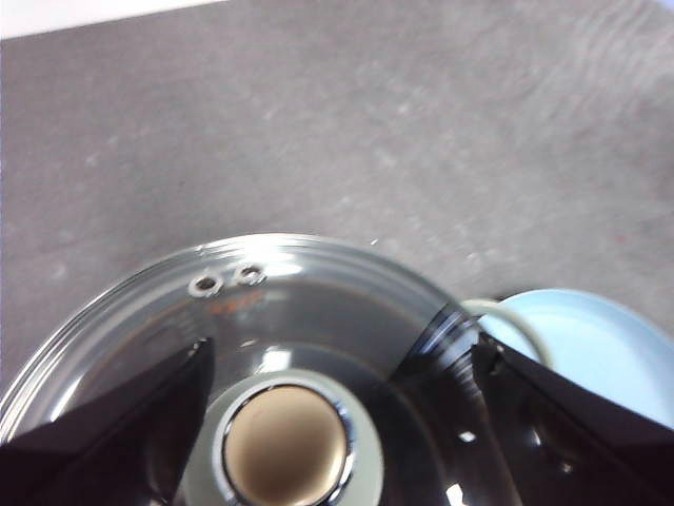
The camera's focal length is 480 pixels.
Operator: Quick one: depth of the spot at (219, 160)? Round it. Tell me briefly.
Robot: 48 cm.
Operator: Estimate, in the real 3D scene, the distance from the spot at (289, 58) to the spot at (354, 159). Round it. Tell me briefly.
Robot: Roughly 18 cm in a straight line.
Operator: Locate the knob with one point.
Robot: (286, 448)
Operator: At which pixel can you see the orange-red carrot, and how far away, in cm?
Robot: I can't find the orange-red carrot in this picture.
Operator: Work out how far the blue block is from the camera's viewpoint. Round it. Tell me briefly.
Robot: There isn't a blue block in this view.
